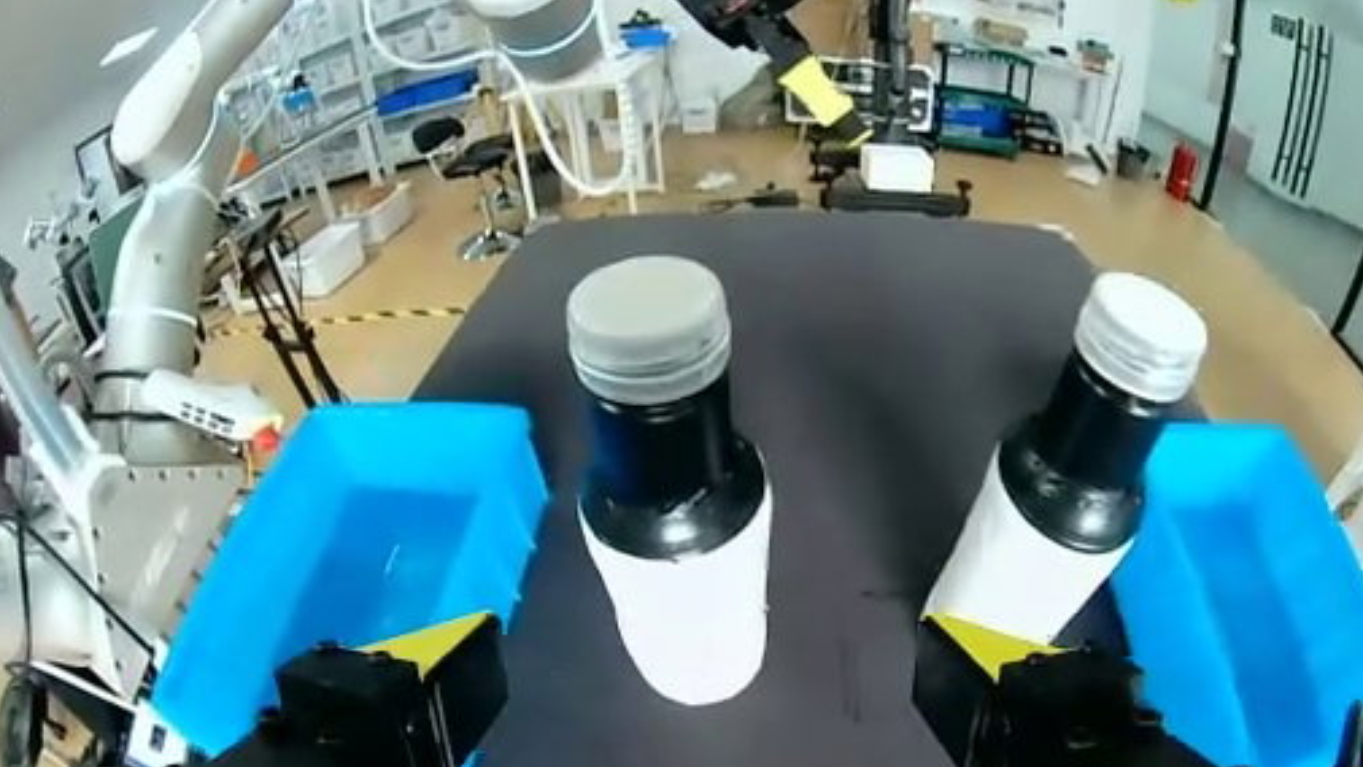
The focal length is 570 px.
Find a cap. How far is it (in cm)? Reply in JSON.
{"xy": [649, 320], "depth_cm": 12.8}
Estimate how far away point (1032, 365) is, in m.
0.425
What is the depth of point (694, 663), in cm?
21.2
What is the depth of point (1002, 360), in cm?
43.1
